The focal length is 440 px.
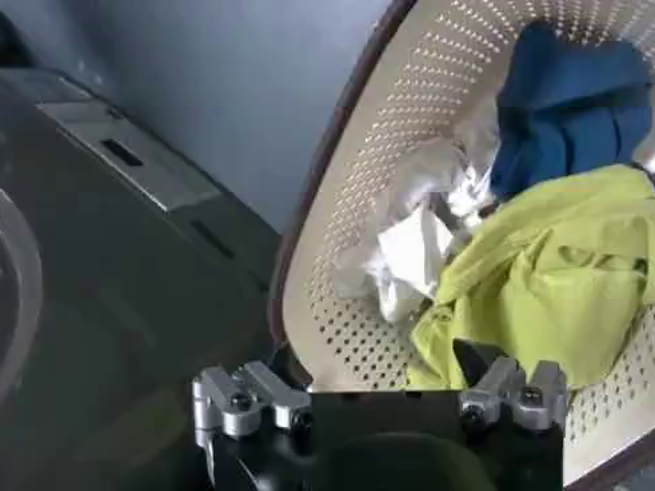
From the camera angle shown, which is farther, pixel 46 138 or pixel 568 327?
pixel 46 138

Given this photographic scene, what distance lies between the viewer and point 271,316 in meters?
0.380

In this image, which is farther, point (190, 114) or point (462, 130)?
point (190, 114)

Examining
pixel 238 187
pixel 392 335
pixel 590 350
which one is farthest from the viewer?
pixel 238 187

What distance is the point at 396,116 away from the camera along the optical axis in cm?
36.5

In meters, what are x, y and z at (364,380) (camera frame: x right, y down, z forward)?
(0.037, 0.131, 0.423)

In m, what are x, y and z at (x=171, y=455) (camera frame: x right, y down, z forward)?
(-0.133, 0.180, 0.382)

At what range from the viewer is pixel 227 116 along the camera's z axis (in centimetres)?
61.4

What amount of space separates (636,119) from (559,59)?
0.085 m

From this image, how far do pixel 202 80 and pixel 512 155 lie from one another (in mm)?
433

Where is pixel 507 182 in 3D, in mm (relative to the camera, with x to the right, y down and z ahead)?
(156, -55, 372)

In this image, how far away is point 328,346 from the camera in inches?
16.65

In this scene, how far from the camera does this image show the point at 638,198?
32.7 cm

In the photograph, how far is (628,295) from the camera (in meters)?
0.324

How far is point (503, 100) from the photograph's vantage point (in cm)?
38.6

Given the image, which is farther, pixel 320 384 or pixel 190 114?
pixel 190 114

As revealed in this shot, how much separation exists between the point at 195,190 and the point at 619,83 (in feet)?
1.668

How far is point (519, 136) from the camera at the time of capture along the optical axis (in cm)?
38.8

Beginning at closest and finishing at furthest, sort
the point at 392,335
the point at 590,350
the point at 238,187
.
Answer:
the point at 590,350 < the point at 392,335 < the point at 238,187

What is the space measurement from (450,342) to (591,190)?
176 mm

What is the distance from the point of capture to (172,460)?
38.1 centimetres

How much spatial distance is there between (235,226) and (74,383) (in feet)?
0.927

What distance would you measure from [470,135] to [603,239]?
157 millimetres
